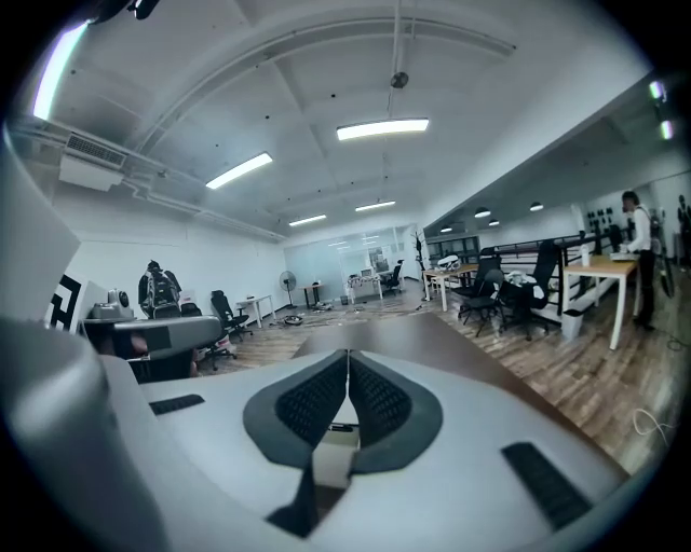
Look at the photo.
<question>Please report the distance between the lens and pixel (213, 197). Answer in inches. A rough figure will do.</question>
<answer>Roughly 112 inches.</answer>
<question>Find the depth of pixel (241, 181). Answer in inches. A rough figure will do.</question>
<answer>Maybe 119 inches.</answer>
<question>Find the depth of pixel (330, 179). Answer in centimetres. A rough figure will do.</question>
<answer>Roughly 387 centimetres from the viewpoint.</answer>
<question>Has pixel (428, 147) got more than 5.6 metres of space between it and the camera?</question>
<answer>No</answer>
